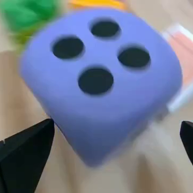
Does the purple foam die at (99, 75) appear on the left or right relative to the tool tip?
left
In the wrist camera image, does the gripper need to move up or down to point straight at the purple foam die at (99, 75)?
up
